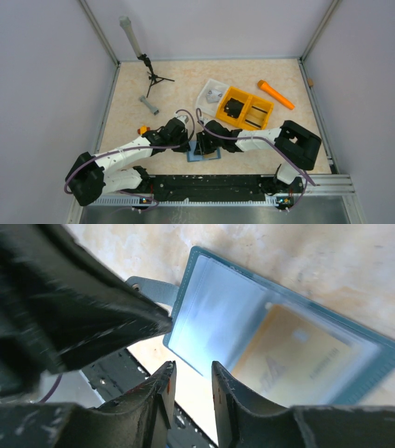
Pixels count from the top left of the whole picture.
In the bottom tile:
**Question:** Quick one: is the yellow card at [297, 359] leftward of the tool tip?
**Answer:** no

